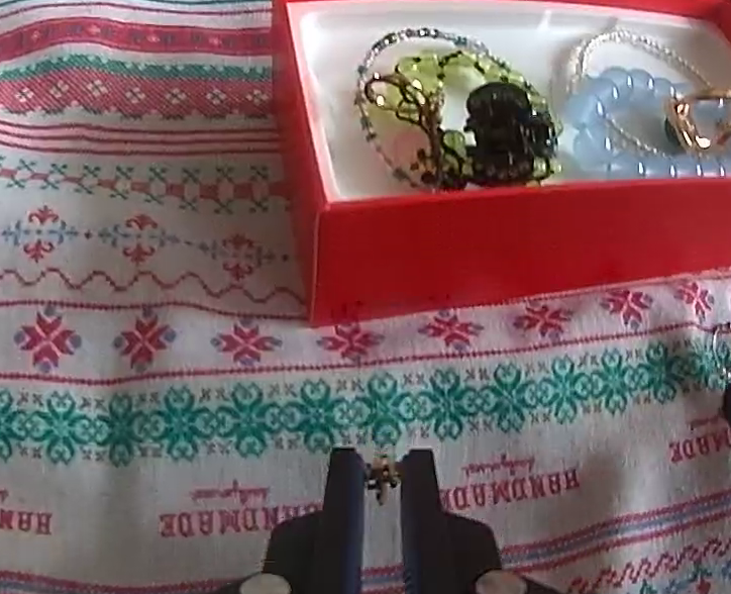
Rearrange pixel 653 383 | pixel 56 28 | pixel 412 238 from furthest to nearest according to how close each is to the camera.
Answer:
pixel 56 28 → pixel 653 383 → pixel 412 238

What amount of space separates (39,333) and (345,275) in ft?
0.278

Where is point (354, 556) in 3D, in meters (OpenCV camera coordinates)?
(-0.002, 0.039, 0.087)

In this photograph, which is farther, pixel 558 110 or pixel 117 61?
pixel 117 61

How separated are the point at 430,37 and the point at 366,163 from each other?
56 mm

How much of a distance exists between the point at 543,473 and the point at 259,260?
0.333 feet

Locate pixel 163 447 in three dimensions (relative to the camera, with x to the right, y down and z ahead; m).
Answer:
(-0.051, 0.038, 0.148)

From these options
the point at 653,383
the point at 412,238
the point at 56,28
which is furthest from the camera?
the point at 56,28

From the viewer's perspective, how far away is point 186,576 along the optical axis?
136mm

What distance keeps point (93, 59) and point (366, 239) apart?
136 millimetres

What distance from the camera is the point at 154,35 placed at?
0.212 meters

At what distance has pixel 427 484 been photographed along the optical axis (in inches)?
4.15

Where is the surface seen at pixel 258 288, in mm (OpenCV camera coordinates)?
(-30, -3, 176)

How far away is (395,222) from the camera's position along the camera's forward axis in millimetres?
136

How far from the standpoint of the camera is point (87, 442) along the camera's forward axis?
5.80 inches

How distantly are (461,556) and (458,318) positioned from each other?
0.094 m

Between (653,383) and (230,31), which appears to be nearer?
(653,383)

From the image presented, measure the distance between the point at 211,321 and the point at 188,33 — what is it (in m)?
0.121

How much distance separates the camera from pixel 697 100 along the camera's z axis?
0.583 feet

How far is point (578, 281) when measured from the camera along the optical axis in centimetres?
18.2

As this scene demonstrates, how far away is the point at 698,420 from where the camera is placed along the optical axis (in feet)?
0.549

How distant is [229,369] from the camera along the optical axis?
15.8 cm

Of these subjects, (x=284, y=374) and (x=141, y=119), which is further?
(x=141, y=119)
